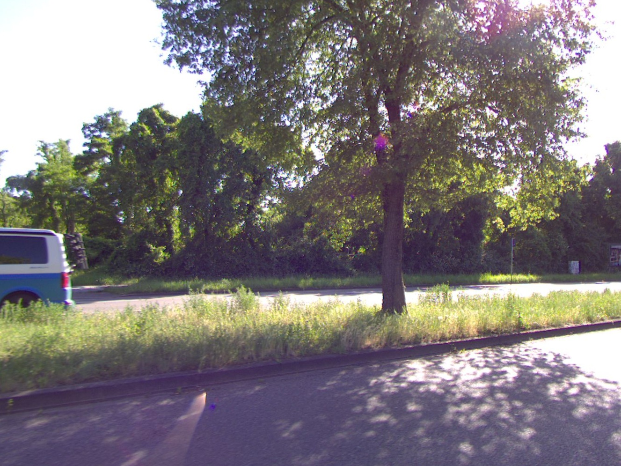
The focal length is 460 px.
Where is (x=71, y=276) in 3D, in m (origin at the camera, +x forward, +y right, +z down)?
(9.67, -5.03, 0.88)

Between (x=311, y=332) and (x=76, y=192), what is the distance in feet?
114

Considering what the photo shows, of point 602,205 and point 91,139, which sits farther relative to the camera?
point 602,205

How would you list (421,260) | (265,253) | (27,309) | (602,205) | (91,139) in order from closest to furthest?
1. (27,309)
2. (265,253)
3. (91,139)
4. (421,260)
5. (602,205)

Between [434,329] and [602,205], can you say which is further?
[602,205]

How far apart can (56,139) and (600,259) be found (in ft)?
206

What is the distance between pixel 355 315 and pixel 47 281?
6.35 metres

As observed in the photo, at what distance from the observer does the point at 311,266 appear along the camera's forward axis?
31.8 meters

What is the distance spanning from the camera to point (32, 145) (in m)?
55.0

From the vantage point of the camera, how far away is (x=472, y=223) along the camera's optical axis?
4241 centimetres

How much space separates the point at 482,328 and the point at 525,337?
0.89 m

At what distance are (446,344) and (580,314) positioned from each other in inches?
190

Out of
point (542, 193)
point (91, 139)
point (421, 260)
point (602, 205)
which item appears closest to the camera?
point (542, 193)

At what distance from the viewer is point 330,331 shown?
22.4 feet

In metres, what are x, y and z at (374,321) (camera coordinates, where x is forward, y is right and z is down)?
(6.91, 0.97, 1.29)

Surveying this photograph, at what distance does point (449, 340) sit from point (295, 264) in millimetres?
24066

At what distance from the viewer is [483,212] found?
125 ft

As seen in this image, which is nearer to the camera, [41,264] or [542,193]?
[41,264]

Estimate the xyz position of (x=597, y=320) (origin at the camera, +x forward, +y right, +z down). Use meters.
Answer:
(9.59, 6.00, 1.75)

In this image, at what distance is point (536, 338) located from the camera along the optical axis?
7.98m

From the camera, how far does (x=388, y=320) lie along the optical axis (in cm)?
722

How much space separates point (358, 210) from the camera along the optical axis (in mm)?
9208

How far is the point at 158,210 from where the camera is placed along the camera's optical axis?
28.9 metres
